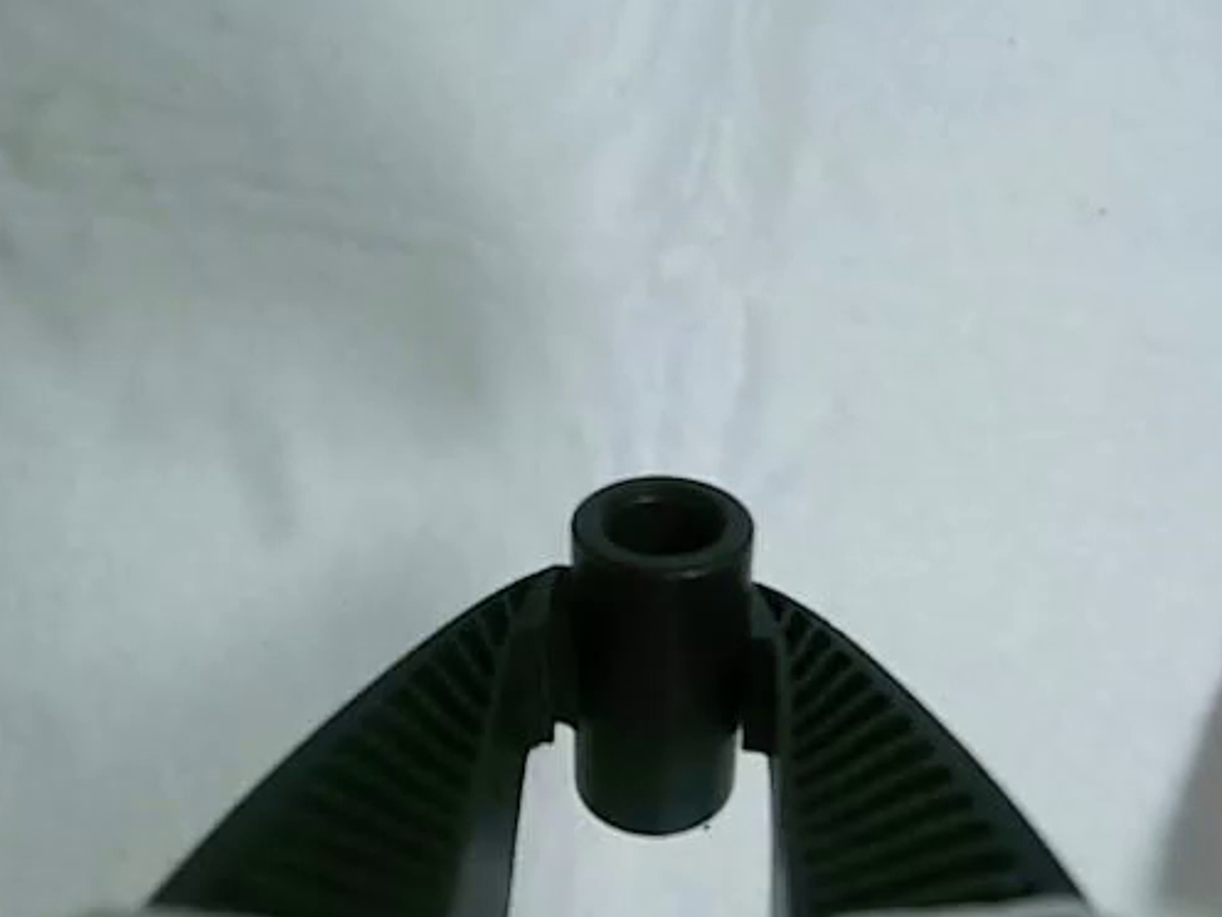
(1) To pick up the held sleeve at 666,578, how wide is it across? [centimetres]
Solution: Roughly 2.1 cm.
(2) How long is the held sleeve at 666,578 from one end to the other? [centimetres]
Solution: Roughly 4.3 cm.
